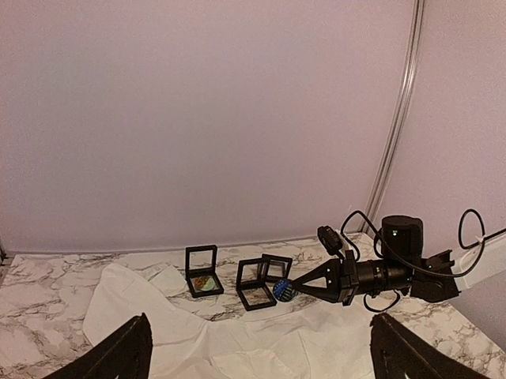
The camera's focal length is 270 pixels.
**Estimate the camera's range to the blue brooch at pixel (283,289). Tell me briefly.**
Roughly 425 millimetres.

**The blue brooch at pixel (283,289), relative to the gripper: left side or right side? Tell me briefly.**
Confirmed: right.

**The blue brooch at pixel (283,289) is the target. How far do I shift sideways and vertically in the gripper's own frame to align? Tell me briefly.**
It's 40 millimetres right and 234 millimetres down.

